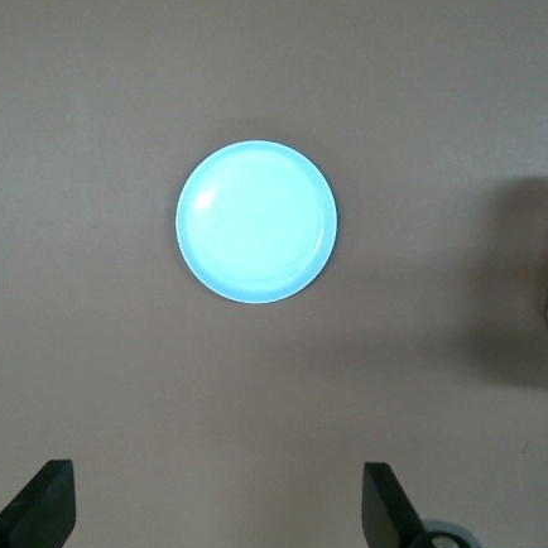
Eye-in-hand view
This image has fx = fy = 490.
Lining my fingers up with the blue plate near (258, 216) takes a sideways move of 0.020m to the right.
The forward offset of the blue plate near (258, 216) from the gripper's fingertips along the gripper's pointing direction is 0.426m.
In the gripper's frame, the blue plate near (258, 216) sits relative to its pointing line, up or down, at 0.129m up.
